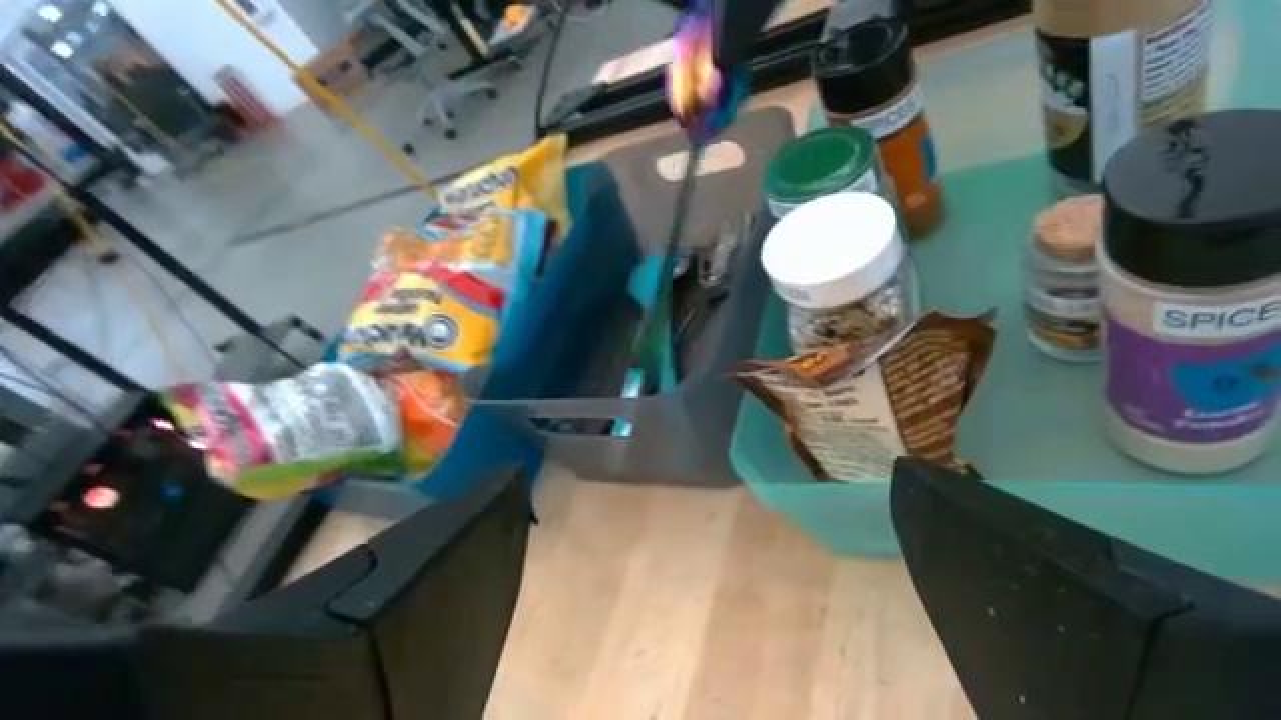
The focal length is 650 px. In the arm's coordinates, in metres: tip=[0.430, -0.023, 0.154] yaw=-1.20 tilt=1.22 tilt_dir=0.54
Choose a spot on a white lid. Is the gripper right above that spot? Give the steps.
White lid: at (833, 251)
Going straight down, the gripper lands: below the image
Gap right in the image ≈ 0.035 m
Gap up in the image ≈ 0.110 m
Image right, in the arm's axes = (cos(yaw), sin(yaw)) = (cos(-1.20), sin(-1.20)) = (0.362, -0.932)
Image up, in the arm's axes = (-sin(yaw), cos(yaw)) = (0.932, 0.362)
Move = gap right * image right + gap up * image up = 0.035 * (0.362, -0.932) + 0.110 * (0.932, 0.362) = (0.115, 0.007) m
New position = tip + move = (0.430, -0.023) + (0.115, 0.007) = (0.545, -0.016) m
Distance to move = sqrt(0.115^2 + 0.007^2) = 0.115 m
Lined up (within 0.02 m)? 0.115 >= 0.02, so no
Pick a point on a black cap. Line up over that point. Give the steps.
Black cap: at (1193, 173)
Going straight down, the gripper lands: below the image
Gap right in the image ≈ 0.120 m
Gap up in the image ≈ 0.079 m
Image right, in the arm's axes = (cos(yaw), sin(yaw)) = (cos(-1.20), sin(-1.20)) = (0.362, -0.932)
Image up, in the arm's axes = (-sin(yaw), cos(yaw)) = (0.932, 0.362)
Move = gap right * image right + gap up * image up = 0.120 * (0.362, -0.932) + 0.079 * (0.932, 0.362) = (0.117, -0.083) m
New position = tip + move = (0.430, -0.023) + (0.117, -0.083) = (0.547, -0.106) m
Distance to move = sqrt(0.117^2 + (-0.083)^2) = 0.143 m
Lined up before moving (within 0.02 m)? 0.143 >= 0.02, so no
